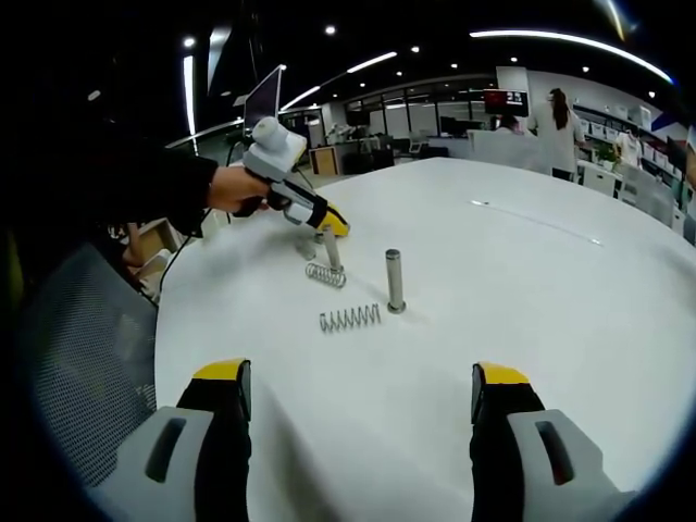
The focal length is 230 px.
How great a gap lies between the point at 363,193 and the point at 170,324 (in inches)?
19.72

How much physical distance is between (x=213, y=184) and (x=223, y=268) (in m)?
0.14

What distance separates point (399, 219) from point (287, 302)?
0.784ft

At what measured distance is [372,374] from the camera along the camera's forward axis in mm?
152

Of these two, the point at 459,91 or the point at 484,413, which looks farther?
the point at 459,91

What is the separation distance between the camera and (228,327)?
212 mm

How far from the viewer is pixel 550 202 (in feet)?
1.27

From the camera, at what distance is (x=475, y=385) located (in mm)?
79

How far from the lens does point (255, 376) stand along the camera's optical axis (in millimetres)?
159

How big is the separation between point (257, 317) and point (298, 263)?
103 mm

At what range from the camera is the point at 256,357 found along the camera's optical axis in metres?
0.18

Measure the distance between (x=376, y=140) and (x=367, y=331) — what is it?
5541mm

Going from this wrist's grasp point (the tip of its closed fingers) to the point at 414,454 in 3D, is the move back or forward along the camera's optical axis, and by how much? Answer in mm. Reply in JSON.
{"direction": "back", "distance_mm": 29}

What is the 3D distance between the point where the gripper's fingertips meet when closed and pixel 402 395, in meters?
0.04

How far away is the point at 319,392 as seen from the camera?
144mm

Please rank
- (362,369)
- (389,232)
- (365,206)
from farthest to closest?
(365,206)
(389,232)
(362,369)

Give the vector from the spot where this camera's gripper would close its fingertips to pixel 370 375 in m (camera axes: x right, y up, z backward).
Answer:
(0.005, -0.017, -0.026)

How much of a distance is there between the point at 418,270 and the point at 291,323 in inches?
5.74

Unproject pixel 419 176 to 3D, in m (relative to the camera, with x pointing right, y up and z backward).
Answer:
(0.193, 0.276, -0.660)

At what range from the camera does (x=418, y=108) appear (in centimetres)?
482.1

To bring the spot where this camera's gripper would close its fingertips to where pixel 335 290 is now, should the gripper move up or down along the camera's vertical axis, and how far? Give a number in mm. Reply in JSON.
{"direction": "up", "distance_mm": 35}

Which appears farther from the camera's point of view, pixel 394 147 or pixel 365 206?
pixel 394 147

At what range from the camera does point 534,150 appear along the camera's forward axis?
77.5cm

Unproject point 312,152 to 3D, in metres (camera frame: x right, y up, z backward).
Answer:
(-1.038, 2.644, -4.867)

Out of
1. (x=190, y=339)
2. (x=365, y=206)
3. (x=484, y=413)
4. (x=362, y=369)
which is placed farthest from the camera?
(x=365, y=206)

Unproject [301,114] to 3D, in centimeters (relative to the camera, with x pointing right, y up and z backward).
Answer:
(-154.0, 421.1, -529.7)

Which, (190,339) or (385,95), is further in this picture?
(385,95)
